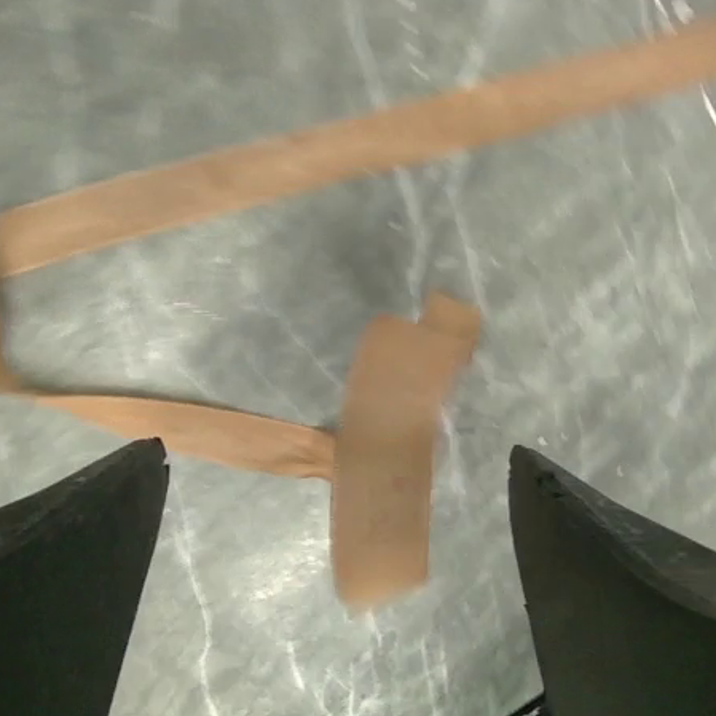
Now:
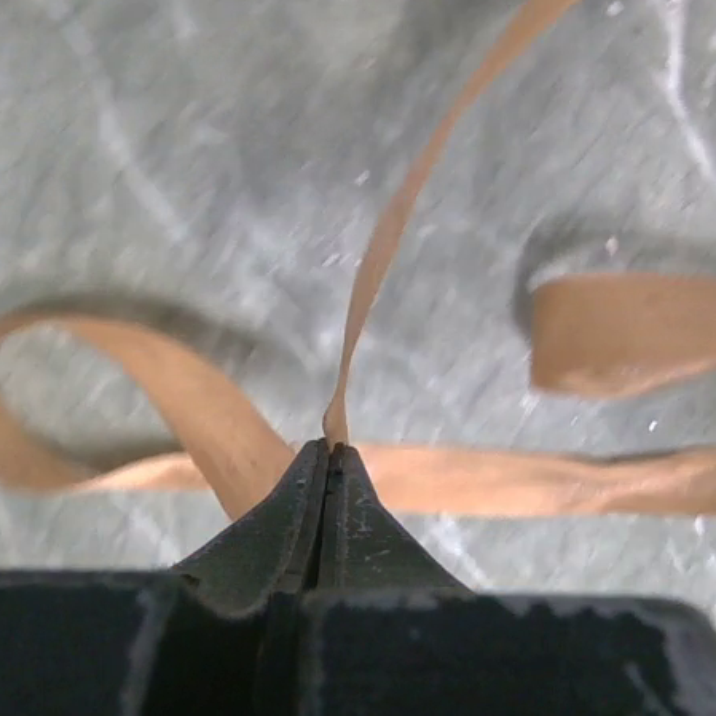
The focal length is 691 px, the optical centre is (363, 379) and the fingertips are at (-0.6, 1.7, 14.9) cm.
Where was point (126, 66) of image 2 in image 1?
[94, 132]
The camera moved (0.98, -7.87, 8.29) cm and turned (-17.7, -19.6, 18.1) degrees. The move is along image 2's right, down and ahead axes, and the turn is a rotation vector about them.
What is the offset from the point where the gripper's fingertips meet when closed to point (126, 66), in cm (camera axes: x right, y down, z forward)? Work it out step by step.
Match in image 1: (94, 132)
Lens distortion: small
With the camera's turn undone = (94, 132) rotated by (17.7, 19.6, -18.1) degrees = (221, -35)
Shift in y = -35 − 66 = -101 px
Pixels from centre = -35 − 379 = -414 px
Depth = (focal length × move down − pixels from centre × move ahead) ÷ shift = (691 × (-7.87) − (-414) × 8.29) ÷ (-101) = (-5438.17 − (-3432.06)) ÷ (-101) = -2006.11 ÷ (-101) = 19.9 cm
Right of the camera = (x − centre x) × depth ÷ focal length = (126 − 363) × 19.9 ÷ 691 = -6.8 cm
Down from the camera = (y − centre y) × depth ÷ focal length = (66 − 379) × 19.9 ÷ 691 = -9.0 cm
From the fingertips = (right, down, depth) − fingertips = (-6.8, -9.0, 19.9) − (-0.6, 1.7, 14.9) = (-6.2, -10.7, 5.0) cm
Between the fingers? no
